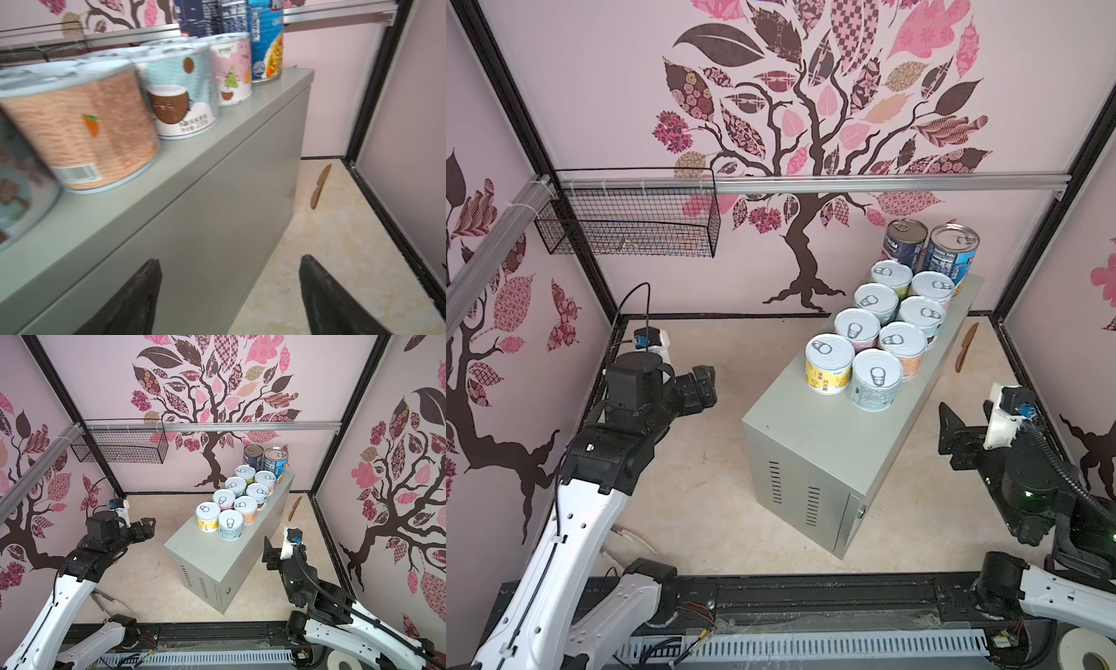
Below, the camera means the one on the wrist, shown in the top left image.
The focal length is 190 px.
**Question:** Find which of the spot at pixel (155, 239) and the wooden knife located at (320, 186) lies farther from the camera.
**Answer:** the wooden knife located at (320, 186)

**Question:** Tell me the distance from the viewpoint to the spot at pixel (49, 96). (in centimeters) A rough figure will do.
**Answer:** 9 centimeters

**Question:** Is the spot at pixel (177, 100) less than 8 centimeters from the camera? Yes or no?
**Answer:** no

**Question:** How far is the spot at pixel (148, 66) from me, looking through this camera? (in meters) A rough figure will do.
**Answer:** 0.12 meters

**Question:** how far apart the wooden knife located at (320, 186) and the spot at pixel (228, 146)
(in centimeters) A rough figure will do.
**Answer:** 51 centimeters

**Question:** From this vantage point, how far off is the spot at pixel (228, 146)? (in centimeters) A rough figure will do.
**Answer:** 17 centimeters

